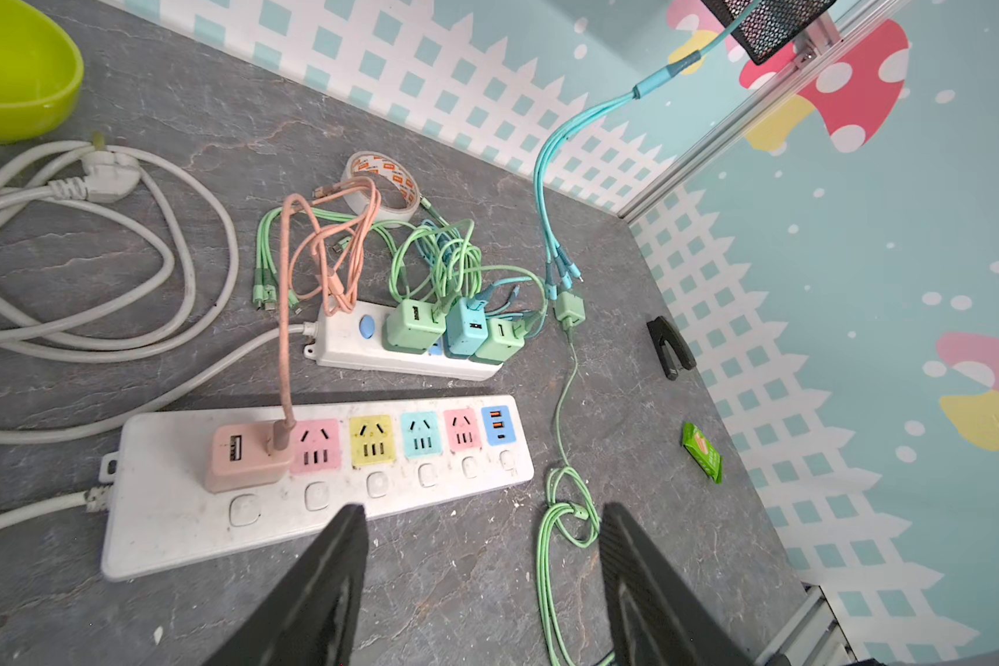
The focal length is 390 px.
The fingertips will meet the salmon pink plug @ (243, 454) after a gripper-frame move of 12.3 cm to the left, 7.0 cm down and 8.8 cm forward.
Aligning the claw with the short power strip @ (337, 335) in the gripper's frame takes 11.6 cm to the left and 7.7 cm down.
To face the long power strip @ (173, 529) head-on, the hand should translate 16.3 cm to the left and 10.7 cm down.
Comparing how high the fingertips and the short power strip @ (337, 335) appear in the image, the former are lower.
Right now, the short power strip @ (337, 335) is 25.5 cm from the gripper tips.
